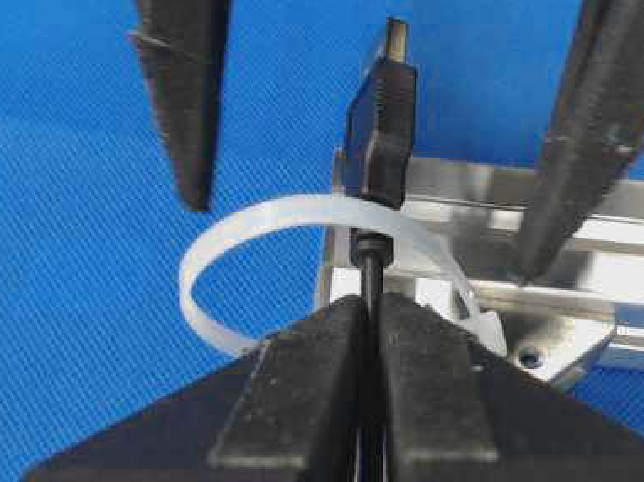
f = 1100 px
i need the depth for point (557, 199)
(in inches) around 5.5 inches
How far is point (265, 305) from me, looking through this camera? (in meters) around 0.229 meters
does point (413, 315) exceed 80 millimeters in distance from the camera yes
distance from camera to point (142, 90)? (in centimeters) around 25.9 centimeters
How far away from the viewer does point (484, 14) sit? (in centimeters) around 27.6 centimeters
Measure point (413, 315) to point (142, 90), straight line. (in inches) around 5.4 inches
